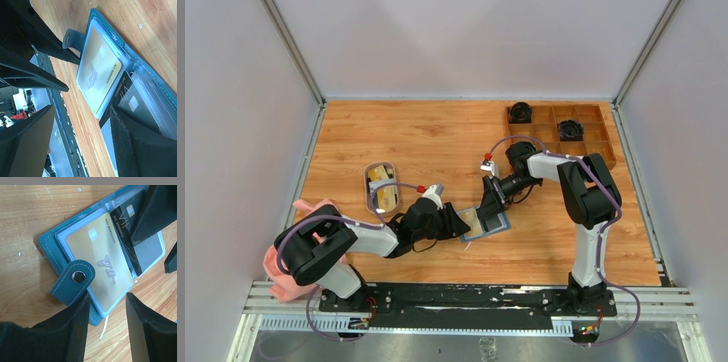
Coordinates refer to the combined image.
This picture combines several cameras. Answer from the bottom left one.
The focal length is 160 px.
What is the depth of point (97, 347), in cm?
17.9
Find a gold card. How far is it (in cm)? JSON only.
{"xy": [97, 262], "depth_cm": 15.0}
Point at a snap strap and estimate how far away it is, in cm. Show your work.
Pixel: (73, 281)
Edges: (60, 301), (87, 262)
Apparent size = sqrt((87 - 60)^2 + (301 - 262)^2) = 47 px
Real size: about 3.9 cm
Distance = focal length * real size / apparent size = 160 * 3.9 / 47 = 13.3 cm
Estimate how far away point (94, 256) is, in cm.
14.6
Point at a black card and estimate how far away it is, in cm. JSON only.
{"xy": [123, 225], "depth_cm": 16.7}
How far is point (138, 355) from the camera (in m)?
0.086
